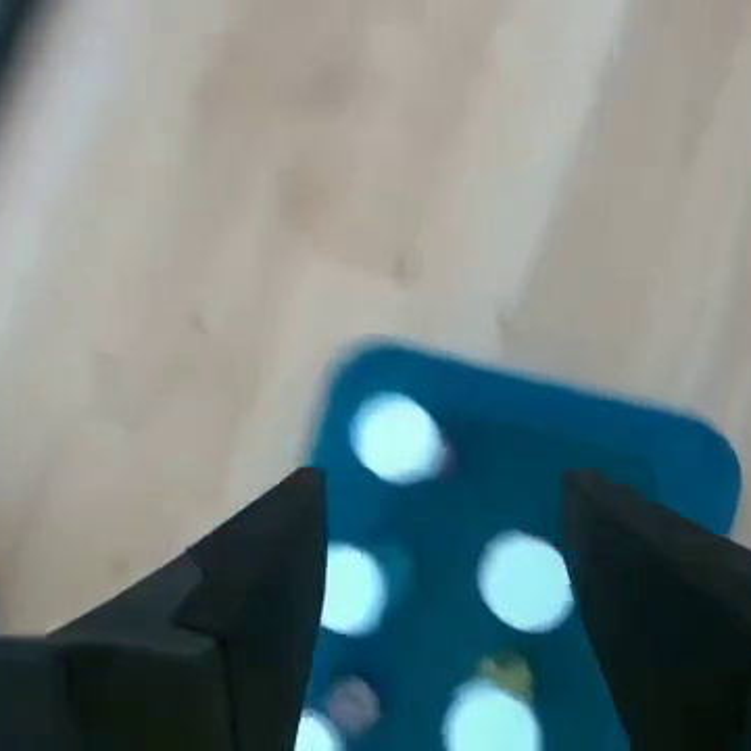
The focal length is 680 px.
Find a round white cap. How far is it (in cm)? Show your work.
Pixel: (353, 576)
Edges: (351, 635), (359, 550)
Apparent size = sqrt((359 - 351)**2 + (635 - 550)**2) = 85 px
Actual size ~ 2.6 cm
Depth = focal length * actual size / apparent size = 680 * 2.6 / 85 = 20.8 cm
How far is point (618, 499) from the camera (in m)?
0.091
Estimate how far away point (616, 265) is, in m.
0.266
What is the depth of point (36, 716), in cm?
3.7
